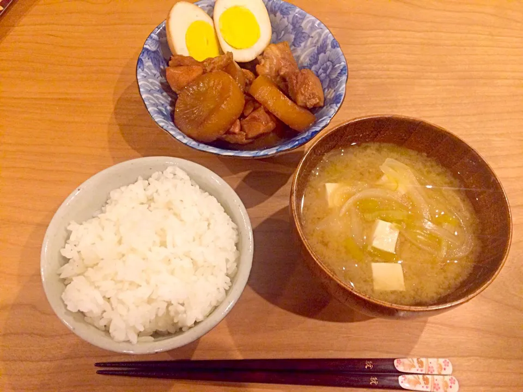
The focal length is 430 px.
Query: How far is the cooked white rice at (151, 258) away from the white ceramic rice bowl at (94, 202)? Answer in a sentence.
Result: The white ceramic rice bowl at (94, 202) lies at a distance from the cooked white rice at (151, 258) of about 5.7cm.
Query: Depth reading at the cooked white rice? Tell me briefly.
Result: The cooked white rice is at a depth of 23.8cm.
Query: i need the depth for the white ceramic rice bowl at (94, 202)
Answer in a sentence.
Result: Along the camera's viewing axis, the white ceramic rice bowl at (94, 202) is 26.2cm out.
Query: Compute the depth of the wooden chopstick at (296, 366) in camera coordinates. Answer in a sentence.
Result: From where the picture was taken, the wooden chopstick at (296, 366) is about 24.1cm away.
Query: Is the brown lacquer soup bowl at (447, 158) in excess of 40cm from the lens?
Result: nope
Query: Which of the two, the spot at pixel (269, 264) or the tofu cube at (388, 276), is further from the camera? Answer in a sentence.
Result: Of the pair the spot at pixel (269, 264) and the tofu cube at (388, 276), the one farther out is the spot at pixel (269, 264).
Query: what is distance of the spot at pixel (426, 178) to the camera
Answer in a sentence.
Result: The spot at pixel (426, 178) appears at a camera distance of 25.8cm.
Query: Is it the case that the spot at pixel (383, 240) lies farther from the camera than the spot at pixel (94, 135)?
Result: nope
